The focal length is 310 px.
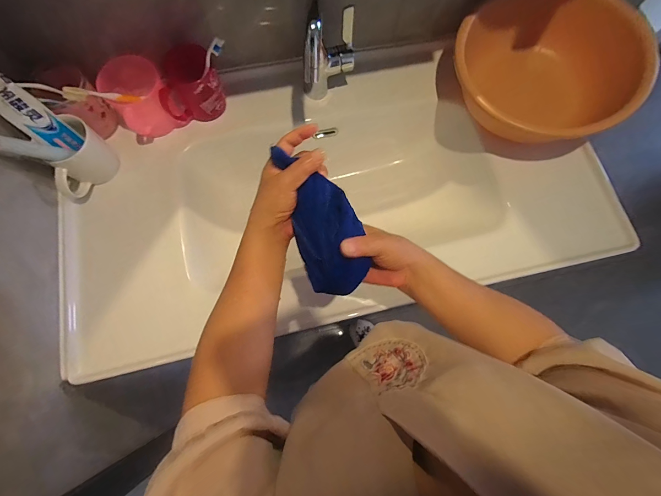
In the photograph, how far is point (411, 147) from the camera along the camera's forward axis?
2.281 feet

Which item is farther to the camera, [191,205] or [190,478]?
[191,205]

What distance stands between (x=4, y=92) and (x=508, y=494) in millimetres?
725

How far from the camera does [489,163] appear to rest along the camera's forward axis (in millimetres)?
629

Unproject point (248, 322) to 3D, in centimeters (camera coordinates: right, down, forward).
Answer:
(-8.7, 7.9, 33.0)

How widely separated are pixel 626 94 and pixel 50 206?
1.00 metres

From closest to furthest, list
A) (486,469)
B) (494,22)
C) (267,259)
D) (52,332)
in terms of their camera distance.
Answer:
(486,469) < (267,259) < (52,332) < (494,22)

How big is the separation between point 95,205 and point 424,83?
672 mm

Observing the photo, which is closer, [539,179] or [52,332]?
[52,332]

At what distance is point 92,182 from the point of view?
1.807 ft

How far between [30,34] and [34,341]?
17.41 inches

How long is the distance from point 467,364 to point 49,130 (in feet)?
2.21

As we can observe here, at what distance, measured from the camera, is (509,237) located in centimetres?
60.5

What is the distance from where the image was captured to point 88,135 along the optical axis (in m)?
0.51

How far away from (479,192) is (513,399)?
49.4 centimetres

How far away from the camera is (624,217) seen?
566 mm

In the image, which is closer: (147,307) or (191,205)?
(147,307)

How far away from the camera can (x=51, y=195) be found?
1.700 ft

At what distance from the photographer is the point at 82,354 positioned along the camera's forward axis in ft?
1.59

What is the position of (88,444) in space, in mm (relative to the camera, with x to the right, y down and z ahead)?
(-383, 311, 492)

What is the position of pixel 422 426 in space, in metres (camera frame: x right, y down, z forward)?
(0.070, 0.136, 0.237)

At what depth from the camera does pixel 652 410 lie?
0.734ft

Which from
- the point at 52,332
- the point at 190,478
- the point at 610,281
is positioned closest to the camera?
the point at 190,478
